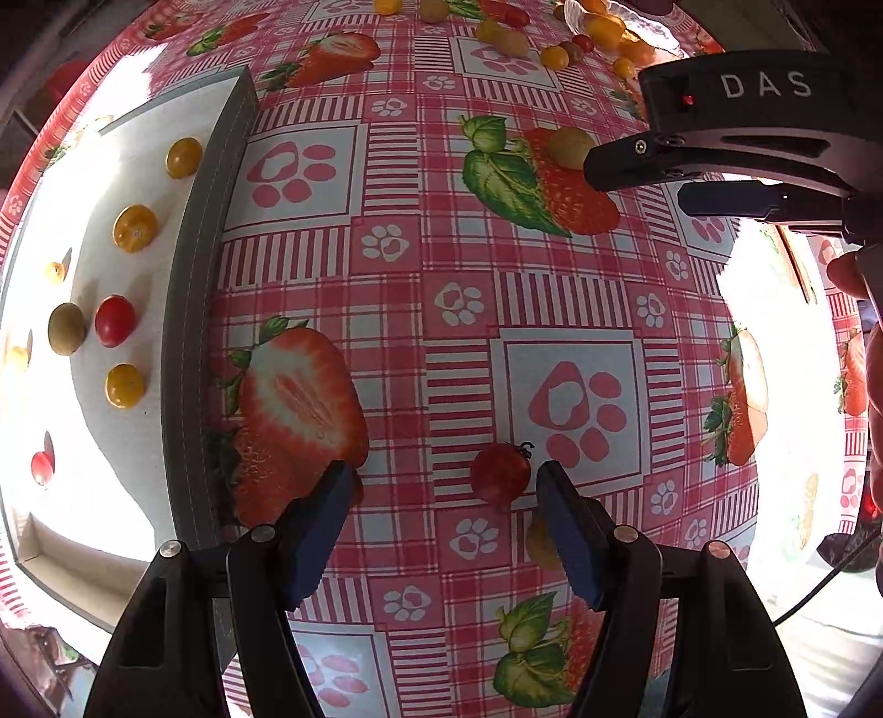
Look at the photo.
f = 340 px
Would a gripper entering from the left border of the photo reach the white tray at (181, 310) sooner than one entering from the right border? yes
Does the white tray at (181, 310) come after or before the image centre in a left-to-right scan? before
